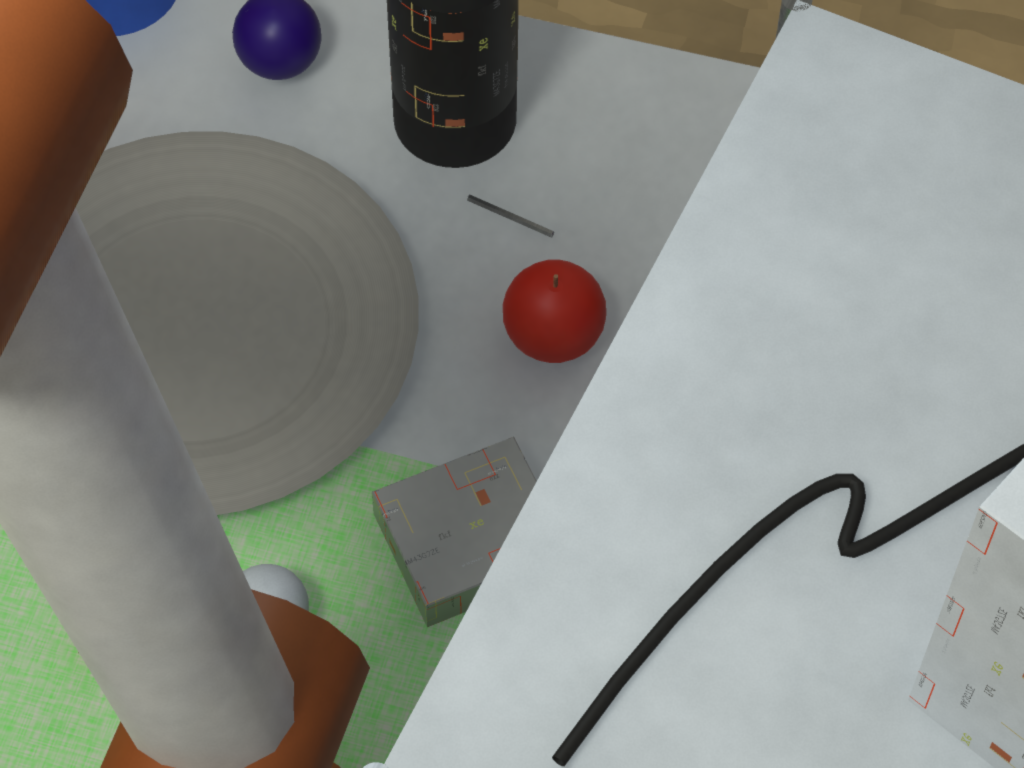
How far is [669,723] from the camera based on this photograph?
3.285 ft

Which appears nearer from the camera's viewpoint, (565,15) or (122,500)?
(122,500)

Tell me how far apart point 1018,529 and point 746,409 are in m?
0.233

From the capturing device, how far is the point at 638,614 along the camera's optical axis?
3.362ft

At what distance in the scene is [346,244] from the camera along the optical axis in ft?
4.880

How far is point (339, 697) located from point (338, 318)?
0.386 metres

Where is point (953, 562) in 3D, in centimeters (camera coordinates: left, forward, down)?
(-18.2, 103.8, 7.4)

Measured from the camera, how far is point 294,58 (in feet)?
5.012

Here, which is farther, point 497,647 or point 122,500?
point 497,647

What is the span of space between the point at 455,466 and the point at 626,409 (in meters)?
0.333

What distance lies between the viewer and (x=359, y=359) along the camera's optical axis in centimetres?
144.8

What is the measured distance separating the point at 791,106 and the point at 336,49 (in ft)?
1.611

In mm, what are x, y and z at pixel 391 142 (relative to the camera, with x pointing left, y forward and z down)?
(74, 1539, -148)

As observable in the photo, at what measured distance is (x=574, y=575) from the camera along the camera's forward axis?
1033mm

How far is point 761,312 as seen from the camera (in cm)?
109.8

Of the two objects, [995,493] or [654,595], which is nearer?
[995,493]

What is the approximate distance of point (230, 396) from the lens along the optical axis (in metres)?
1.444
